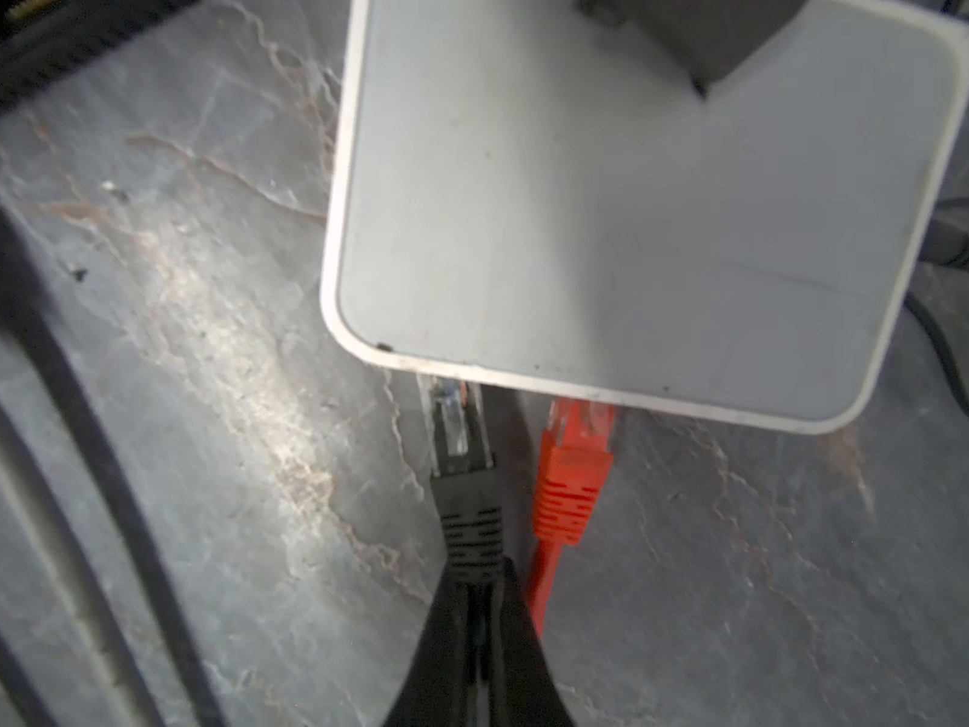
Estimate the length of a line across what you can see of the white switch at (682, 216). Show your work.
True size ≈ 11.3 cm
Opposite edges: (329, 216), (931, 216)
Size in the image = 931 - 329 = 602 px
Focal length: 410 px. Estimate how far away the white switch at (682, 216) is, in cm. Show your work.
Distance = focal length × true size / size in the image = 410 × 11.3 / 602 = 7.7 cm
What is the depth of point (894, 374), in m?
0.104
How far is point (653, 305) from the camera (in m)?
0.077
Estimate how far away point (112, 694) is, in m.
0.082
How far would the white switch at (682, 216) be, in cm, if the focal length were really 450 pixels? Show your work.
Distance = focal length × true size / size in the image = 450 × 11.3 / 602 = 8.4 cm
